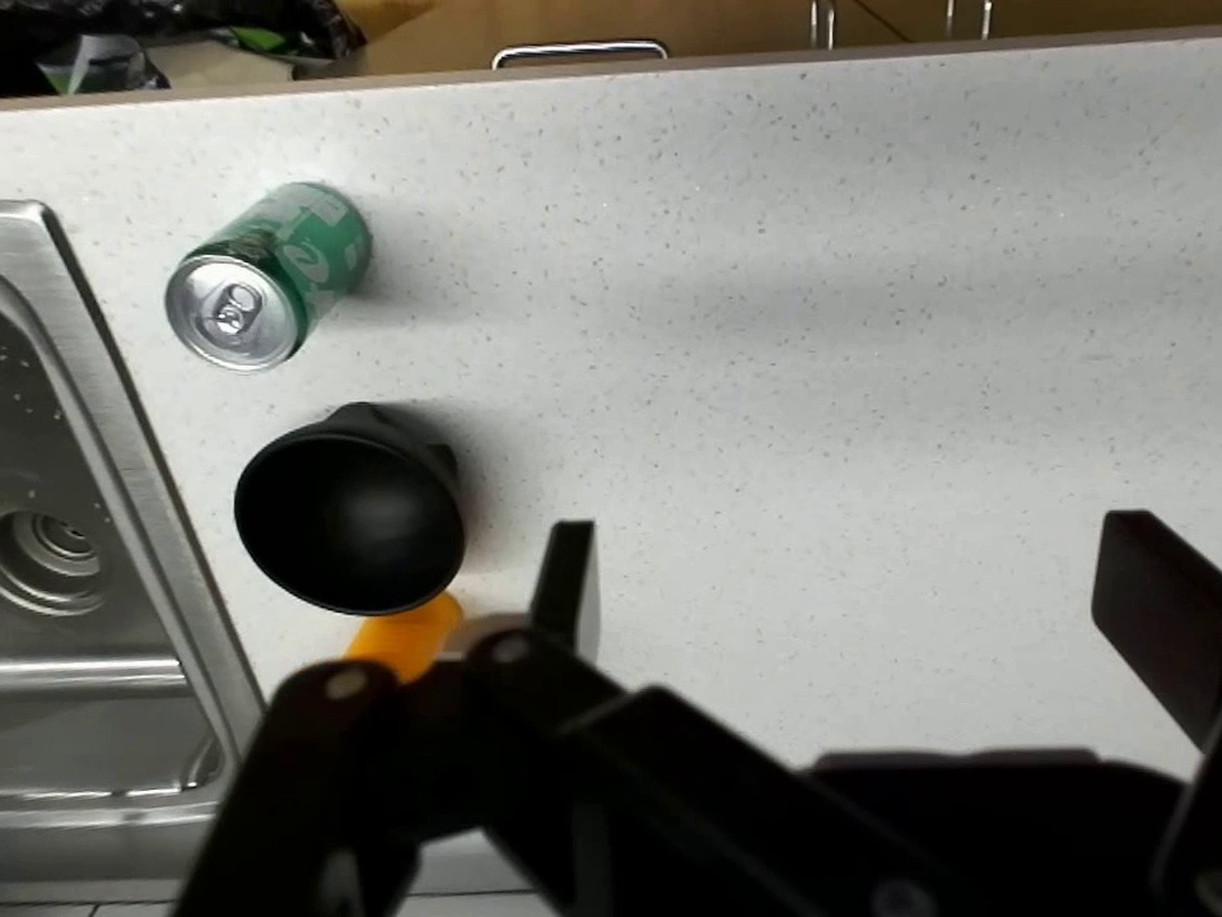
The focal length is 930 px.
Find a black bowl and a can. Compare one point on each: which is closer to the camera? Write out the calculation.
Black bowl: at (350, 526), depth: about 56.9 cm
Can: at (253, 288), depth: about 38.8 cm
Compare the depths: 38.8 < 56.9
Closer: can
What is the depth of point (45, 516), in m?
0.62
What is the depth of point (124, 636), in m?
0.69
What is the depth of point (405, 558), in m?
0.56
